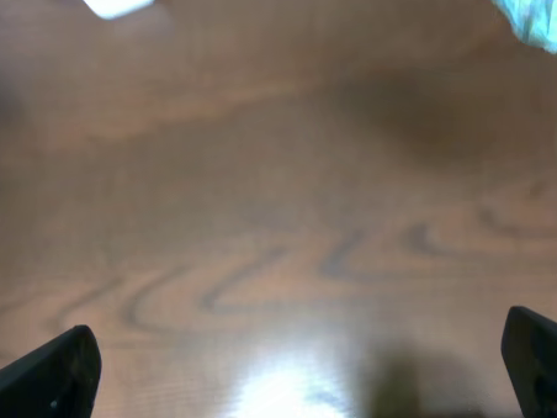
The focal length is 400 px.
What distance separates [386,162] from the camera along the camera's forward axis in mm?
438

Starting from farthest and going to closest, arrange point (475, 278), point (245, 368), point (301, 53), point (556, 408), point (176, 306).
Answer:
point (301, 53), point (176, 306), point (245, 368), point (475, 278), point (556, 408)

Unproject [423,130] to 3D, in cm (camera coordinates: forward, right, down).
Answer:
(43.6, 16.1, -8.7)

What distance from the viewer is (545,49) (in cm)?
42.5

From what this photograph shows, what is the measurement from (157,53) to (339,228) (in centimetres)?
33.4

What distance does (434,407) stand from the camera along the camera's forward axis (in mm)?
382

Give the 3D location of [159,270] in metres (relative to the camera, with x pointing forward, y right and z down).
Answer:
(0.469, -0.138, 0.072)

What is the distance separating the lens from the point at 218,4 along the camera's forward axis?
1.723 ft

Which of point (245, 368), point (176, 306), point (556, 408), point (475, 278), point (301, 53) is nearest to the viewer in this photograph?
point (556, 408)

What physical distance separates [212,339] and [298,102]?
288 mm

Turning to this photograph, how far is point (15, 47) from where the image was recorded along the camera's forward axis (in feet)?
1.909

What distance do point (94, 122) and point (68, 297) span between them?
22.4 cm

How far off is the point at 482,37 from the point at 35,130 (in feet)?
1.895

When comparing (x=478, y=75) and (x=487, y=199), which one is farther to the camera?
(x=478, y=75)

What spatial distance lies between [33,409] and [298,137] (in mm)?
416

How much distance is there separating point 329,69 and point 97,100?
30.7 cm

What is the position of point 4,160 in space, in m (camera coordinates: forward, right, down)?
(0.547, -0.371, -0.065)

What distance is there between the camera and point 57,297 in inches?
19.32

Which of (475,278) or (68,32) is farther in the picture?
(68,32)

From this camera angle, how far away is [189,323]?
1.476ft

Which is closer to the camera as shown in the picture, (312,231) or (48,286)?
(312,231)

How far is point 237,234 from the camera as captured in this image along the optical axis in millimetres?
458

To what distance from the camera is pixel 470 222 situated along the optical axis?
407 millimetres
